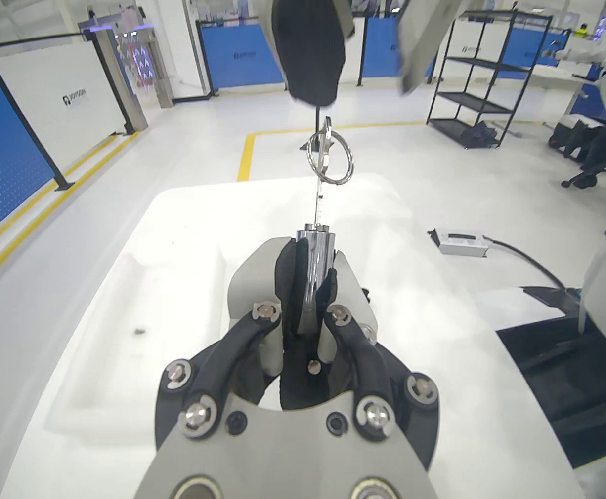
Can you see whether the surface at column 64, row 41 or the surface at column 228, row 89 is farther from the camera?
The surface at column 228, row 89.

Looking from the camera, how much further away is the surface at column 80, row 246 than the surface at column 483, row 279?
0.23 m.

Between the surface at column 415, row 386 and the surface at column 134, row 35, which is nearer the lens?
The surface at column 415, row 386.

Measure the surface at column 483, row 279 to the surface at column 80, row 246, straight line.
2.35 m.

how about the surface at column 238, row 328, is it farther than 0.04 m from the camera
Write 1 for yes and 0 for no.
1

Determine the distance from the surface at column 134, row 35 to the surface at column 228, row 89.
1.65 m.

If you measured straight from the surface at column 415, row 386 to the surface at column 64, row 41 with a ruler, what would you get?
3.83 m.

